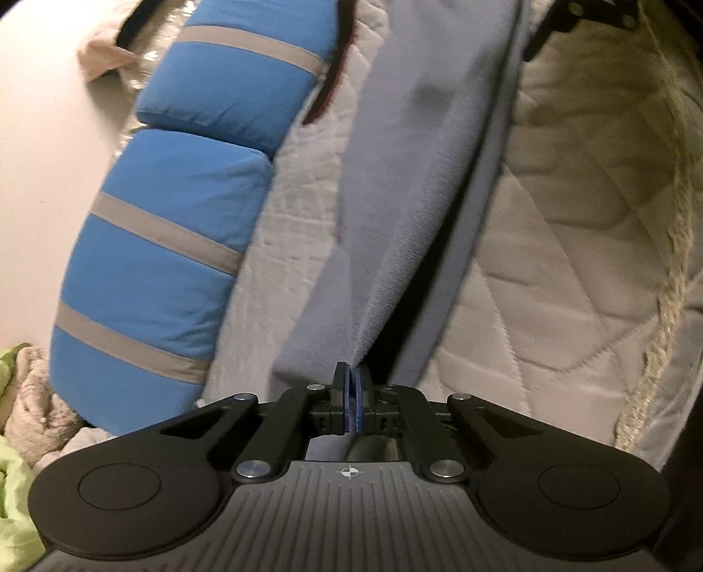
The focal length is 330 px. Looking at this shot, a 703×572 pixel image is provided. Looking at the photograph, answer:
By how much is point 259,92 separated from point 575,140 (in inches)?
20.50

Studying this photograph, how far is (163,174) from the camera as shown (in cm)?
46.1

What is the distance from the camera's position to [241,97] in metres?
0.47

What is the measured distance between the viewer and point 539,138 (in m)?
0.15

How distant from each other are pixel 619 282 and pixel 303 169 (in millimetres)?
386

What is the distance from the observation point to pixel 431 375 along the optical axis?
0.17 meters

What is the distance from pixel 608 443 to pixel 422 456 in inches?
4.27

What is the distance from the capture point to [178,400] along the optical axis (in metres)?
0.48

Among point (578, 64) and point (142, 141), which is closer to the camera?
point (578, 64)

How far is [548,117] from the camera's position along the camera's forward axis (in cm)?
14.5

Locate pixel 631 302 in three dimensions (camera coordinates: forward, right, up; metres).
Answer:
(0.104, 0.123, -0.003)

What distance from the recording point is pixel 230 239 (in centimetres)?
51.0

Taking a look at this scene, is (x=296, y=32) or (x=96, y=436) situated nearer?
(x=96, y=436)

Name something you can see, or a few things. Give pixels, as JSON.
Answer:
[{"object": "grey-blue garment", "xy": [408, 185]}]

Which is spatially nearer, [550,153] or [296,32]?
[550,153]

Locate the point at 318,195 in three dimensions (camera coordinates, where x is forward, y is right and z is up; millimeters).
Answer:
(364, -36, 115)

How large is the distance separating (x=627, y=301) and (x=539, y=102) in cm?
12.9

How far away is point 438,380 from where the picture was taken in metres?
0.17
